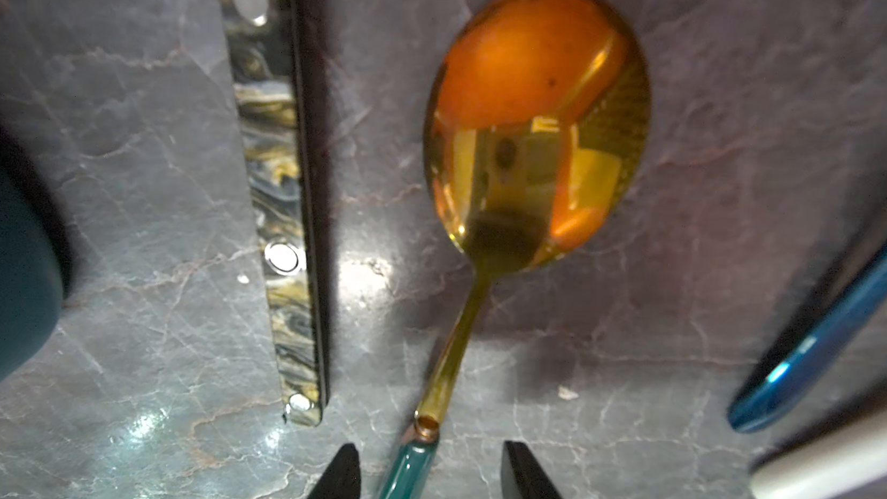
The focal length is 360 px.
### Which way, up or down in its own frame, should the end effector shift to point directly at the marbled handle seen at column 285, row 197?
up

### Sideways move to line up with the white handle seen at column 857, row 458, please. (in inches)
4.3 in right

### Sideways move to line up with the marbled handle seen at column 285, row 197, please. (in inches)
1.2 in left

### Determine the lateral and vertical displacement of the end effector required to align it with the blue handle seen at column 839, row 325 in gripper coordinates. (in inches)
3.6 in right; 1.5 in up

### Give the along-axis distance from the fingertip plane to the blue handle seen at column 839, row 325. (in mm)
5 mm

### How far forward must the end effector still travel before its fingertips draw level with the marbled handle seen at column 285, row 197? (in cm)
1.0 cm

